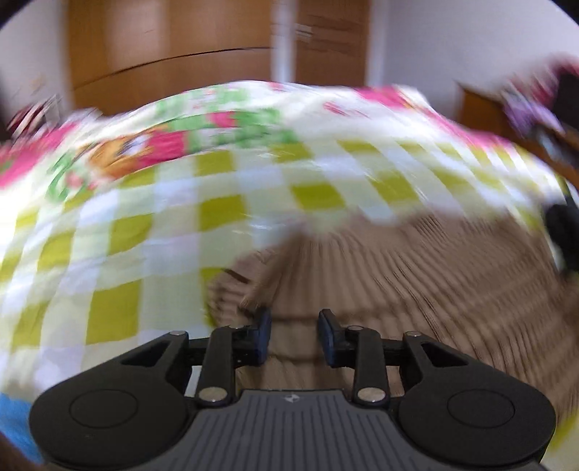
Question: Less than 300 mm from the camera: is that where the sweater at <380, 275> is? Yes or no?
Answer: Yes

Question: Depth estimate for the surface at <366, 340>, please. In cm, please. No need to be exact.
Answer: 9 cm

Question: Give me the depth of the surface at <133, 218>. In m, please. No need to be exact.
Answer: 0.28 m

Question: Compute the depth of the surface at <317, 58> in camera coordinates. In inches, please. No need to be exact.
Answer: 86 in

